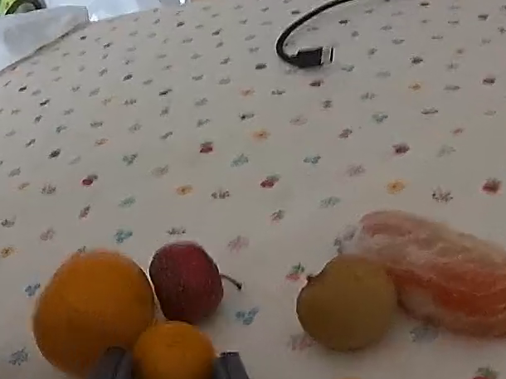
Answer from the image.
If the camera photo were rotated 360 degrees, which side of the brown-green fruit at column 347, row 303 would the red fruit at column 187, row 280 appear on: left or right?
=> left
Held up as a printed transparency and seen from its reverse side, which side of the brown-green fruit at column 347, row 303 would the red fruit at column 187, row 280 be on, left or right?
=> right
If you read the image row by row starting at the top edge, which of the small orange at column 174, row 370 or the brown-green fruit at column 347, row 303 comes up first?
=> the brown-green fruit
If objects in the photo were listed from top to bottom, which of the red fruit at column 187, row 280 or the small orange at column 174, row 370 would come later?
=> the small orange
